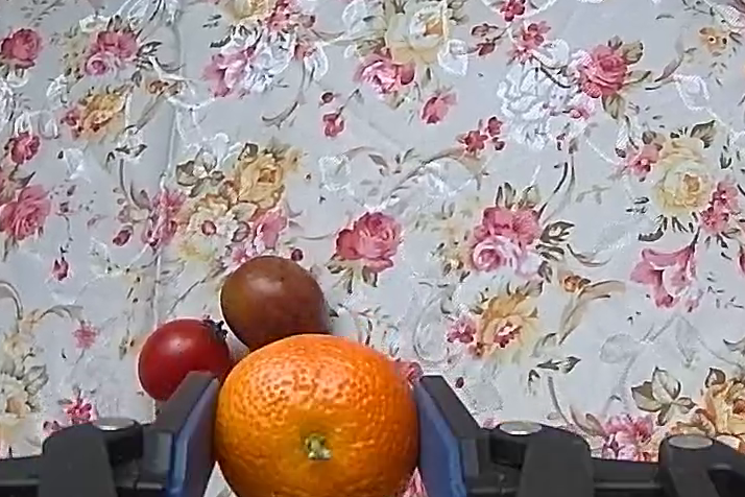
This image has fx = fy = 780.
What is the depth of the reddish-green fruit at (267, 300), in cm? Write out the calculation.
Physical size: about 3.7 cm
Opposite edges: (221, 311), (322, 289)
Size in pixels = sqrt((322 - 221)^2 + (311 - 289)^2) = 103 px
Depth = focal length * physical size / size in pixels = 780 * 3.7 / 103 = 28.0 cm
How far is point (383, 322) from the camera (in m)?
0.289
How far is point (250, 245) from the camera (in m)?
0.310
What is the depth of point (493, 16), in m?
0.313
